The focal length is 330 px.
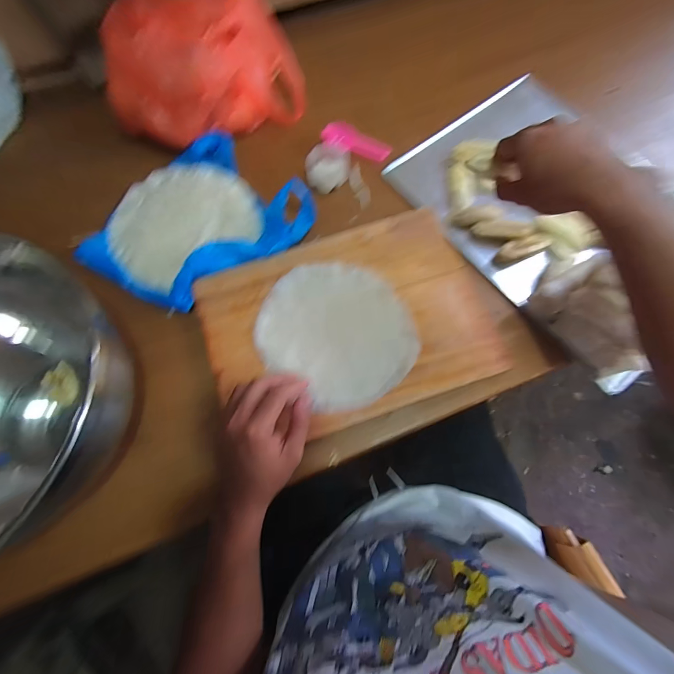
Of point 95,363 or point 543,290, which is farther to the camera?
point 543,290

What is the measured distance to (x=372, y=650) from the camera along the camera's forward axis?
0.834 ft

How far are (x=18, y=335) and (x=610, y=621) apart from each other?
57.2 centimetres

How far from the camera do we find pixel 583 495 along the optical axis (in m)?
1.043

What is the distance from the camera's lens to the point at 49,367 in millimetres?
428

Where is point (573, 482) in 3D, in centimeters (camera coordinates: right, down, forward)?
(76.6, 47.2, 105.5)

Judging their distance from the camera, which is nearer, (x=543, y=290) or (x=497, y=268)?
(x=543, y=290)

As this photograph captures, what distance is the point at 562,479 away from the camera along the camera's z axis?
1.060 meters

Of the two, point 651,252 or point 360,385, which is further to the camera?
point 360,385

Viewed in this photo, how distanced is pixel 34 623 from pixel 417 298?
3.566 feet

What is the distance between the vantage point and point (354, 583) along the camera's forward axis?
34.2 centimetres

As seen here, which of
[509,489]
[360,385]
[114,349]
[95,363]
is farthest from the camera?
[509,489]

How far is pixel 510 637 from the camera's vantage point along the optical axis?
226mm

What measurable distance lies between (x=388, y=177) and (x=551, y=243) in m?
0.262

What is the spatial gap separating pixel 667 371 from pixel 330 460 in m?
0.340

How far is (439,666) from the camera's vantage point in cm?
22.3

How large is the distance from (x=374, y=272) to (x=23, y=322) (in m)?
0.394

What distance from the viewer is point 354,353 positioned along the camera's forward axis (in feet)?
1.361

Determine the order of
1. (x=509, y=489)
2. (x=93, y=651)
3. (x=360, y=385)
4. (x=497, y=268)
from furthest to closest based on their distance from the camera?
(x=93, y=651)
(x=509, y=489)
(x=497, y=268)
(x=360, y=385)

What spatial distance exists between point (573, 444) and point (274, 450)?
3.875ft

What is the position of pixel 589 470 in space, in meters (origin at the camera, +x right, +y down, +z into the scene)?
(0.831, 0.438, 1.070)

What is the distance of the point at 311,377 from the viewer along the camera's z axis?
40.0 centimetres

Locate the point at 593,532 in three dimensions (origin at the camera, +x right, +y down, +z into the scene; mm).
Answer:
(791, 603, 1003)
